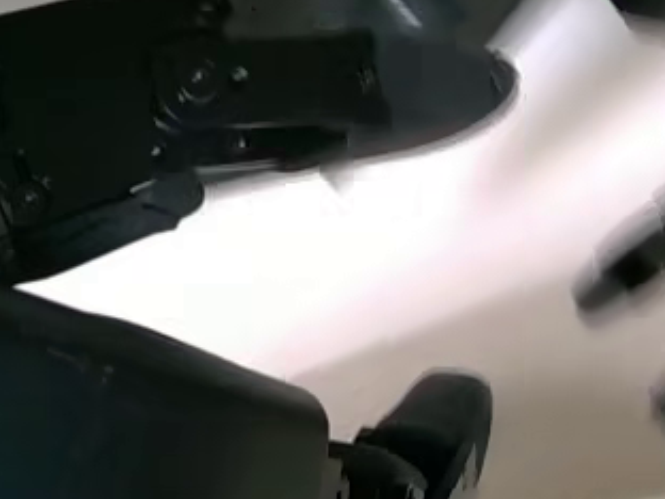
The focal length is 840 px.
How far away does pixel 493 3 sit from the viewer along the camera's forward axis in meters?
0.194

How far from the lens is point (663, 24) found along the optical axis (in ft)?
0.836

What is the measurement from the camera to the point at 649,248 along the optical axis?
30.9 centimetres

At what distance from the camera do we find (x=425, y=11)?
182 mm
